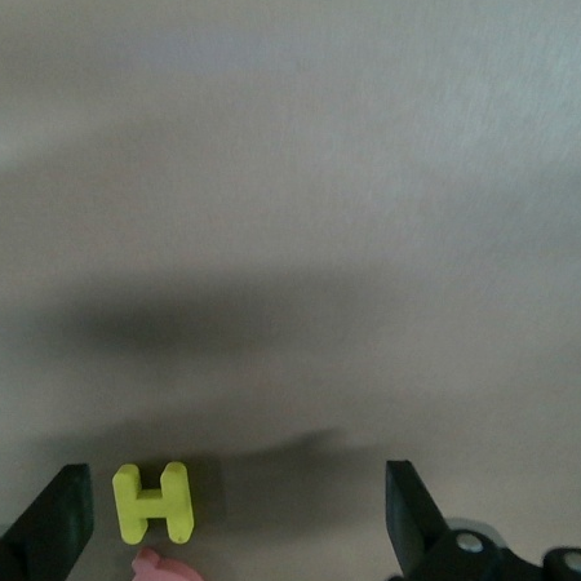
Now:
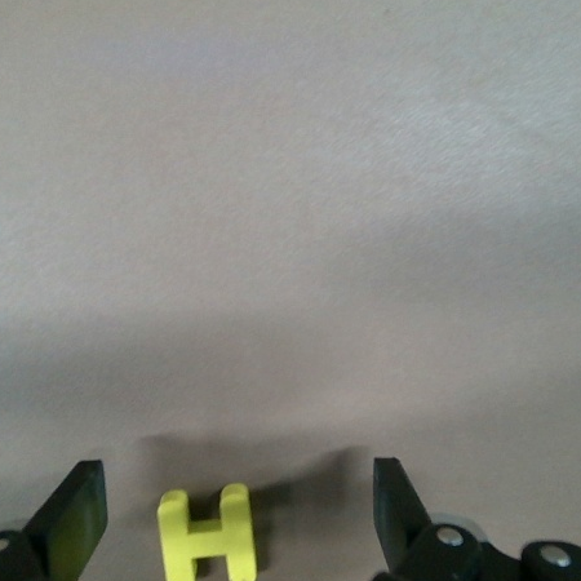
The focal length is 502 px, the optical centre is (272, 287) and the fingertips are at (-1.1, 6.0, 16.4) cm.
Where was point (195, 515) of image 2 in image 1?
[145, 485]
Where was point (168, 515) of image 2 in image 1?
[121, 484]
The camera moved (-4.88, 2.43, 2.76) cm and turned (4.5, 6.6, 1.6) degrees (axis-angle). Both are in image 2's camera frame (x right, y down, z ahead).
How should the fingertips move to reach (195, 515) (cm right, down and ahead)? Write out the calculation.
In image 1: (145, 485)
Lens distortion: small
With the camera's turn undone = (145, 485) rotated by (-4.5, -6.6, -1.6) degrees = (82, 545)
Shift in x = 82 − 195 = -113 px
Pixels from centre = 82 − 272 = -190 px
Depth = (focal length × move right − pixels from centre × move ahead) ÷ shift = (502 × (-4.88) − (-190) × 2.76) ÷ (-113) = (-2449.76 − (-524.4)) ÷ (-113) = -1925.36 ÷ (-113) = 17.0 cm
Right of the camera ≈ -2.7 cm
Down from the camera ≈ 7.9 cm
Offset = (right, down, depth) − fingertips = (-2.7, 7.9, 17.0) − (-1.1, 6.0, 16.4) = (-1.6, 1.9, 0.6) cm
Between the fingers? no
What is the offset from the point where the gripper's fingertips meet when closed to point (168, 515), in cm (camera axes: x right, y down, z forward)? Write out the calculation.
In image 1: (121, 484)
Lens distortion: small
With the camera's turn undone = (121, 484) rotated by (-4.5, -6.6, -1.6) degrees = (55, 546)
Shift in x = 55 − 168 = -113 px
Pixels from centre = 55 − 272 = -217 px
Depth = (focal length × move right − pixels from centre × move ahead) ÷ shift = (502 × (-4.88) − (-217) × 2.76) ÷ (-113) = (-2449.76 − (-598.92)) ÷ (-113) = -1850.84 ÷ (-113) = 16.4 cm
Right of the camera = (x − centre x) × depth ÷ focal length = (168 − 272) × 16.4 ÷ 502 = -3.4 cm
Down from the camera = (y − centre y) × depth ÷ focal length = (515 − 287) × 16.4 ÷ 502 = 7.4 cm
Offset = (right, down, depth) − fingertips = (-3.4, 7.4, 16.4) − (-1.1, 6.0, 16.4) = (-2.3, 1.4, 0.0) cm
Between the fingers? maybe
